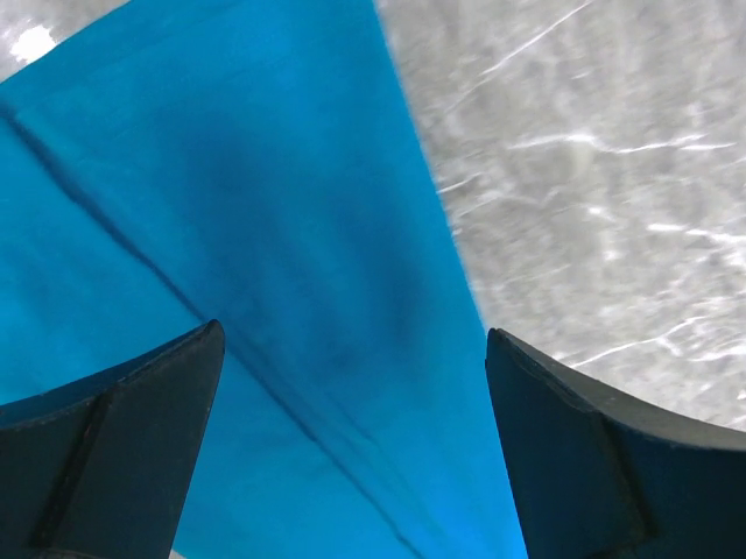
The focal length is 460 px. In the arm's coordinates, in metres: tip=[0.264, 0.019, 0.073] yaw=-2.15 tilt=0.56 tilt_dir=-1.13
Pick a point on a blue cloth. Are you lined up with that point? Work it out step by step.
Blue cloth: at (213, 160)
Where the gripper would land: (317, 270)
Error right in the picture ~ -0.038 m
Error up in the picture ~ 0.049 m
Picture right, in the arm's axes = (cos(yaw), sin(yaw)) = (cos(-2.15), sin(-2.15)) = (-0.547, -0.837)
Picture up, in the arm's axes = (-sin(yaw), cos(yaw)) = (0.837, -0.547)
Move = error right * picture right + error up * picture up = -0.038 * (-0.547, -0.837) + 0.049 * (0.837, -0.547) = (0.062, 0.005) m
Goal = tip + move = (0.264, 0.019) + (0.062, 0.005) = (0.326, 0.024) m
Length of the move = sqrt(0.062**2 + 0.005**2) = 0.062 m
Lined up (within 0.02 m)? 0.062 >= 0.02, so no
